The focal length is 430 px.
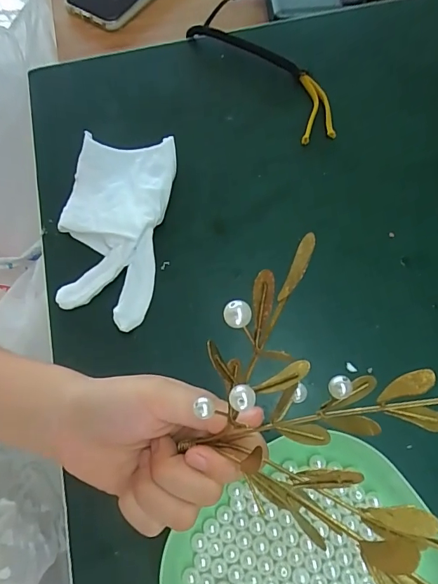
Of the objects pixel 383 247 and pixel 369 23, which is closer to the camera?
pixel 383 247

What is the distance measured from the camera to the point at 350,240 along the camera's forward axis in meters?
0.32

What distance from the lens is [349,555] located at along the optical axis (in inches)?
9.42

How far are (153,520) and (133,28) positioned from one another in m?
0.49

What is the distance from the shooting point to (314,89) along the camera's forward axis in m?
0.38

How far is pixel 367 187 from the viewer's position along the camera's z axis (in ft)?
1.10

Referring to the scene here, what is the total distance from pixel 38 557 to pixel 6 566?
0.03 meters

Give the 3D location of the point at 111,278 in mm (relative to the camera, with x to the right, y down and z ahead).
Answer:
(-79, -10, 313)

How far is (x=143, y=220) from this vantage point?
315mm

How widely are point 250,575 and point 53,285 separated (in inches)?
8.88

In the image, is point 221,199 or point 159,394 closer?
point 159,394

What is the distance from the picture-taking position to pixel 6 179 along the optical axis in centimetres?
52.3

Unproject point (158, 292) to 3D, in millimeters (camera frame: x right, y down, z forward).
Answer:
(-45, 1, 317)

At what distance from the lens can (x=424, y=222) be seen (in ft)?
1.09

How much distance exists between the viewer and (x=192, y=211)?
341mm

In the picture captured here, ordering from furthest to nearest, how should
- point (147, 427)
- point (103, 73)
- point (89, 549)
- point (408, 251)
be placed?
1. point (103, 73)
2. point (408, 251)
3. point (89, 549)
4. point (147, 427)

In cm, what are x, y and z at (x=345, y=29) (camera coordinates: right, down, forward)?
(12.6, -26.3, 42.7)

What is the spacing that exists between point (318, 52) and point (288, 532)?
418 mm

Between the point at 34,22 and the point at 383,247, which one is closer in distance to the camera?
the point at 383,247

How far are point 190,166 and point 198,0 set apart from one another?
0.26m

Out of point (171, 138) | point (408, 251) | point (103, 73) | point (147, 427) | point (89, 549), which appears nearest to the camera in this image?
point (147, 427)

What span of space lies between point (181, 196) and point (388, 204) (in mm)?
164

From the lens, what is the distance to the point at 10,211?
55.8 centimetres
